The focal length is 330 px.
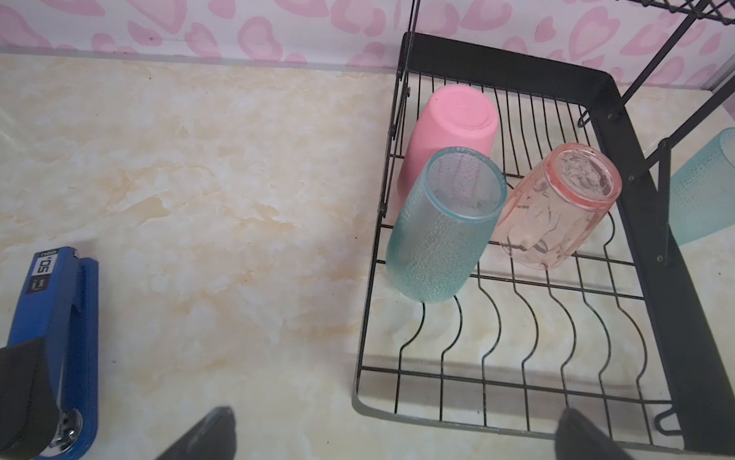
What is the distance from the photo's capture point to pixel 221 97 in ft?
1.430

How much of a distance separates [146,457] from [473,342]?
10.68 inches

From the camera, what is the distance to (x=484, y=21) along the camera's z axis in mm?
472

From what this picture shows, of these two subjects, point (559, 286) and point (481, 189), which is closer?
point (481, 189)

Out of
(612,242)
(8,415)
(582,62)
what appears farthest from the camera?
(582,62)

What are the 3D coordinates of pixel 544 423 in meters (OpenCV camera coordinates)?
(0.153, 0.157, 0.269)

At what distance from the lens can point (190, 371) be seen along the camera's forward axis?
27.8 centimetres

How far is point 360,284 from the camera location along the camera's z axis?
1.057 ft

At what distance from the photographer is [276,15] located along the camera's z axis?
45.8 cm

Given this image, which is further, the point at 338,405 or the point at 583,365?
the point at 583,365

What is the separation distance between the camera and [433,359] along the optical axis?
291 millimetres

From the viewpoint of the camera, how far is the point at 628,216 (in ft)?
1.141

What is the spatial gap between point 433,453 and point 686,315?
247mm

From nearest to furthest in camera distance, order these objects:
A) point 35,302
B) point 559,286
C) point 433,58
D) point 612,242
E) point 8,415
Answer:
point 8,415, point 35,302, point 559,286, point 612,242, point 433,58

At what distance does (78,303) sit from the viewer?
28.6cm

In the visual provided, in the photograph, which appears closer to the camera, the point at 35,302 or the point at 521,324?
the point at 35,302

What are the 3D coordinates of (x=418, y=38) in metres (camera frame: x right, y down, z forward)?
(0.067, -0.227, 0.422)

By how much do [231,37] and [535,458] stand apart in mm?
579

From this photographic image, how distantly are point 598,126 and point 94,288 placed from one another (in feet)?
1.926

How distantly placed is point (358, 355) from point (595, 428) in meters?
0.226

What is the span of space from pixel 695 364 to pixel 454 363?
19.8cm

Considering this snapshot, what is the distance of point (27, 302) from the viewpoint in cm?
25.5

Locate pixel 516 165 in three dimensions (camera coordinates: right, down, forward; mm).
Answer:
(191, -76, 408)
